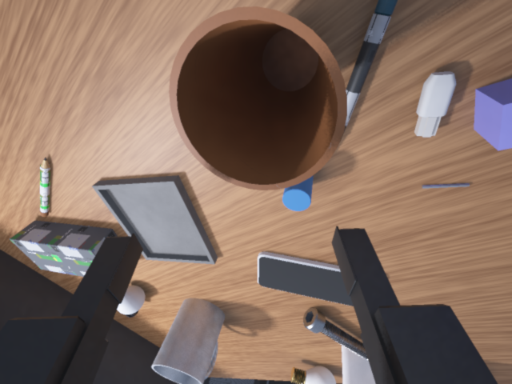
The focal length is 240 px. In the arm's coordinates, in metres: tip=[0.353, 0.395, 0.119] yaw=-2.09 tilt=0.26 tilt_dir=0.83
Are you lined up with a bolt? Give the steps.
Bolt: pixel (322, 326)
Where the gripper would land: (282, 120)
Gap right in the image ≈ 0.072 m
Gap up in the image ≈ -0.291 m
Image right, in the arm's axes = (cos(yaw), sin(yaw)) = (cos(-2.09), sin(-2.09)) = (-0.496, -0.868)
Image up, in the arm's axes = (-sin(yaw), cos(yaw)) = (0.868, -0.496)
Move = gap right × image right + gap up × image up = 0.072 × (-0.496, -0.868) + (-0.291) × (0.868, -0.496) = (-0.288, 0.082) m
New position = tip + move = (0.353, 0.395) + (-0.288, 0.082) = (0.065, 0.477) m
Length of the move = √((-0.288)² + 0.082²) = 0.299 m
Lined up (within 0.02 m)? 0.299 ≥ 0.02, so no
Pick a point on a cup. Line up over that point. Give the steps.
Cup: pixel (258, 98)
Where the gripper would land: (282, 120)
Gap right in the image ≈ -0.012 m
Gap up in the image ≈ 0.028 m
Image right, in the arm's axes = (cos(yaw), sin(yaw)) = (cos(-2.09), sin(-2.09)) = (-0.496, -0.868)
Image up, in the arm's axes = (-sin(yaw), cos(yaw)) = (0.868, -0.496)
Move = gap right × image right + gap up × image up = -0.012 × (-0.496, -0.868) + 0.028 × (0.868, -0.496) = (0.030, -0.003) m
New position = tip + move = (0.353, 0.395) + (0.030, -0.003) = (0.383, 0.392) m
Length of the move = √(0.030² + (-0.003)²) = 0.030 m
Already lined up (within 0.02 m)? 0.030 ≥ 0.02, so no
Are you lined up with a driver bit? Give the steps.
Driver bit: pixel (446, 186)
Where the gripper would land: (282, 120)
Gap right in the image ≈ 0.139 m
Gap up in the image ≈ -0.047 m
Image right, in the arm's axes = (cos(yaw), sin(yaw)) = (cos(-2.09), sin(-2.09)) = (-0.496, -0.868)
Image up, in the arm's axes = (-sin(yaw), cos(yaw)) = (0.868, -0.496)
Move = gap right × image right + gap up × image up = 0.139 × (-0.496, -0.868) + (-0.047) × (0.868, -0.496) = (-0.110, -0.097) m
New position = tip + move = (0.353, 0.395) + (-0.110, -0.097) = (0.243, 0.298) m
Length of the move = √((-0.110)² + (-0.097)²) = 0.147 m
Lined up (within 0.02 m)? 0.147 ≥ 0.02, so no
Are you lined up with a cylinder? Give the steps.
Cylinder: pixel (298, 195)
Where the gripper would land: (282, 120)
Gap right in the image ≈ 0.020 m
Gap up in the image ≈ -0.049 m
Image right, in the arm's axes = (cos(yaw), sin(yaw)) = (cos(-2.09), sin(-2.09)) = (-0.496, -0.868)
Image up, in the arm's axes = (-sin(yaw), cos(yaw)) = (0.868, -0.496)
Move = gap right × image right + gap up × image up = 0.020 × (-0.496, -0.868) + (-0.049) × (0.868, -0.496) = (-0.052, 0.007) m
New position = tip + move = (0.353, 0.395) + (-0.052, 0.007) = (0.301, 0.402) m
Length of the move = √((-0.052)² + 0.007²) = 0.052 m
Lined up (within 0.02 m)? 0.052 ≥ 0.02, so no
